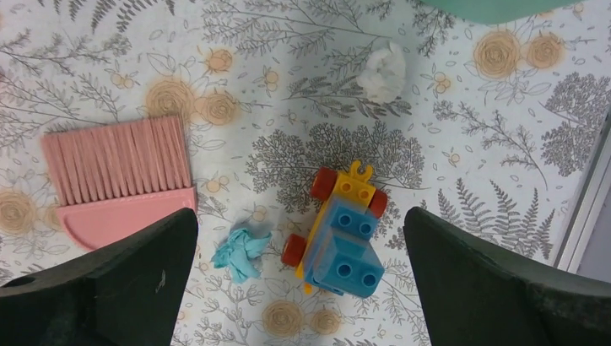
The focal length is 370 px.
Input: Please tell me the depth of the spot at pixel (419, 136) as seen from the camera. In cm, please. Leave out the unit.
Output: 32.0
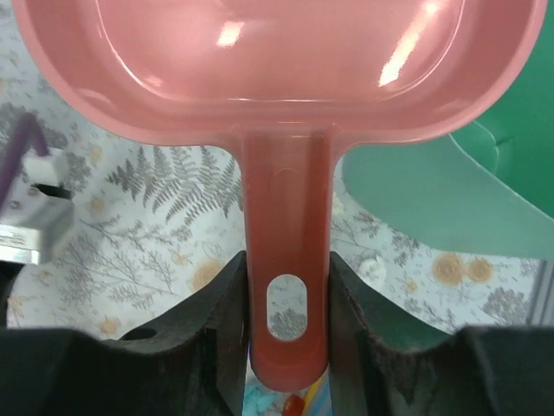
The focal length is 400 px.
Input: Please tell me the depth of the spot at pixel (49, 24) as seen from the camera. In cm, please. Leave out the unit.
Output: 10.8
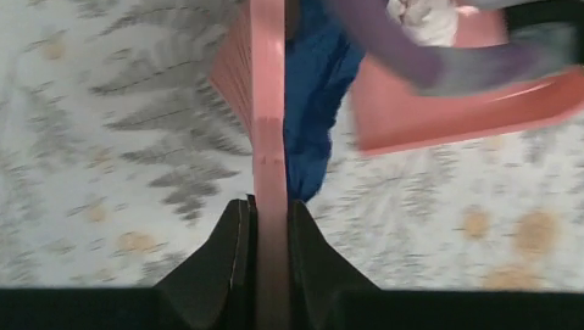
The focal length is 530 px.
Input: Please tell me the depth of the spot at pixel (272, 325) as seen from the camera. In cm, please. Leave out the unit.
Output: 10.3
